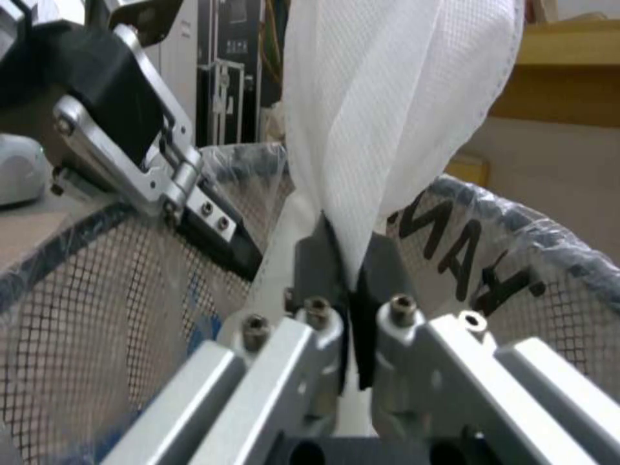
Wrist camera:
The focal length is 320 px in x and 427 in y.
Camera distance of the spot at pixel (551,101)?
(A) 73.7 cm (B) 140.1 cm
B
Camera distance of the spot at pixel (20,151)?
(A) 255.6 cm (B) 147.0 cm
B
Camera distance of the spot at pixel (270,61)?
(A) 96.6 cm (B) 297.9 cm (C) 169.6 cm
B
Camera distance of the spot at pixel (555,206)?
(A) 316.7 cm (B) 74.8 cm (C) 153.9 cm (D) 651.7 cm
C
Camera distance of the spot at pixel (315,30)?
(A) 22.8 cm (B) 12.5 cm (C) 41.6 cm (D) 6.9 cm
B
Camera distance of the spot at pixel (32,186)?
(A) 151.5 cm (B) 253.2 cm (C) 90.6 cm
A
